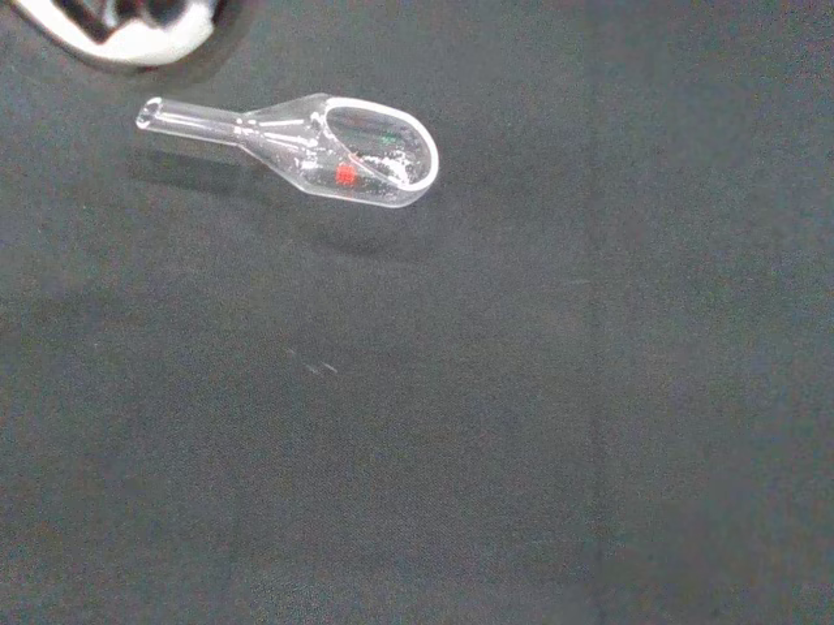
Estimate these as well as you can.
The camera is 25.8 cm above the table.
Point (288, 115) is 2.0 cm above the table.
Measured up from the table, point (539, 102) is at 0.0 cm.
